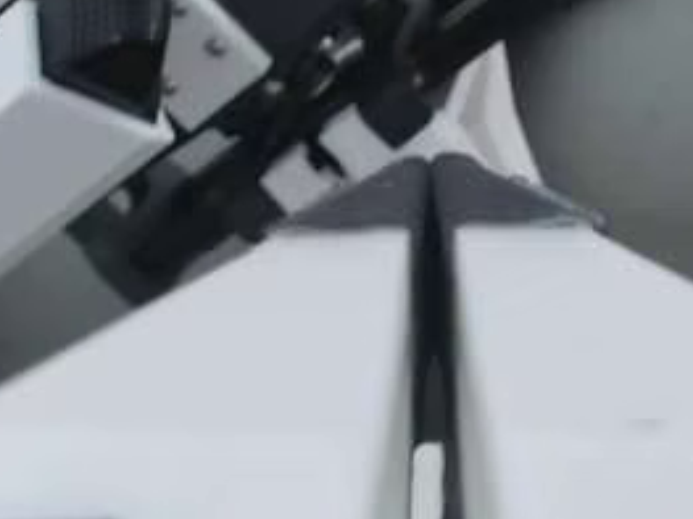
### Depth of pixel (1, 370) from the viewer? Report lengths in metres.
The camera is 0.534 m from pixel (1, 370).

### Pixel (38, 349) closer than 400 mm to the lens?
No.

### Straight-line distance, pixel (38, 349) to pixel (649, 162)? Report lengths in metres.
Looks like 0.227 m.

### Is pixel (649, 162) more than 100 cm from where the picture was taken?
No.

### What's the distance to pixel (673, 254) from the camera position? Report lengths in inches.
That's 22.3 in.

